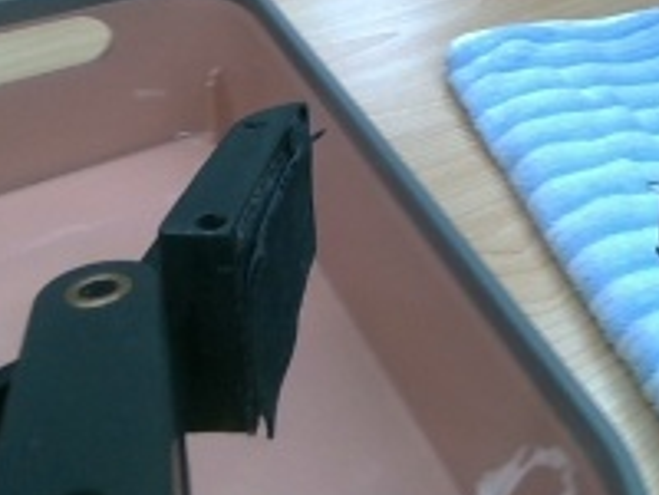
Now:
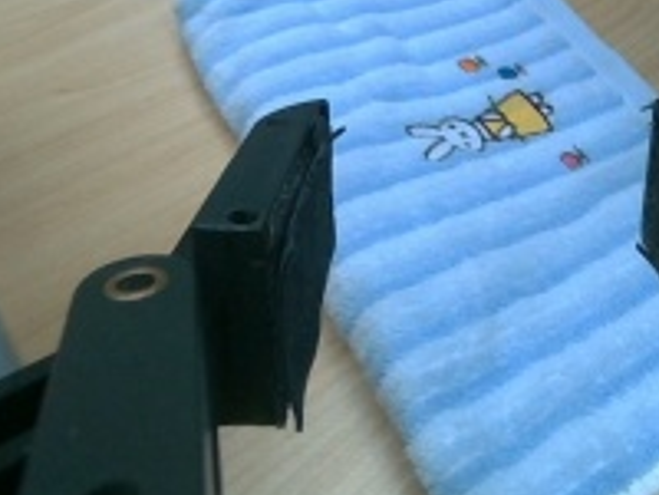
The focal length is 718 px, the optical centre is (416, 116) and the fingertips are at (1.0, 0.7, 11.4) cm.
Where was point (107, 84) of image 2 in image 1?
[390, 112]
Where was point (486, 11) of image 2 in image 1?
out of view
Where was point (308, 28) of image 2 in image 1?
[560, 90]
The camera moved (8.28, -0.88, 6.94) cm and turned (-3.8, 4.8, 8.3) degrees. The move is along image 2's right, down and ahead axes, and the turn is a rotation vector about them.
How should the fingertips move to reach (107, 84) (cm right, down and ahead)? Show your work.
In image 1: (390, 112)
Lens distortion: small
Corrected for the turn = (390, 112) rotated by (3.8, -4.8, -8.3) degrees = (326, 72)
Shift in x = 326 - 107 = 219 px
Pixels from centre = 326 - 416 = -90 px
Depth = (focal length * move right - pixels from centre * move ahead) / shift = (718 * 8.28 - (-90) * 6.94) / 219 = (5945.04 - (-624.6)) / 219 = 6569.64 / 219 = 30.0 cm
Right of the camera = (x - centre x) * depth / focal length = (107 - 416) * 30.0 / 718 = -12.9 cm
Down from the camera = (y - centre y) * depth / focal length = (84 - 116) * 30.0 / 718 = -1.3 cm
Offset = (right, down, depth) - fingertips = (-12.9, -1.3, 30.0) - (1.0, 0.7, 11.4) = (-13.9, -2.0, 18.6) cm
Would closing now pinch that exact spot? no
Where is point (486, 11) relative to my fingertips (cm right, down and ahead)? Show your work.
In image 1: out of view, so can't triangulate
Estimated depth ~ 32.1 cm
Right of the camera = (x - centre x) * depth / focal length = (486 - 416) * 32.1 / 718 = 3.1 cm
Down from the camera = (y - centre y) * depth / focal length = (11 - 116) * 32.1 / 718 = -4.7 cm
Offset = (right, down, depth) - fingertips = (3.1, -4.7, 32.1) - (1.0, 0.7, 11.4) = (2.1, -5.4, 20.7) cm
Would closing now pinch that exact spot? no
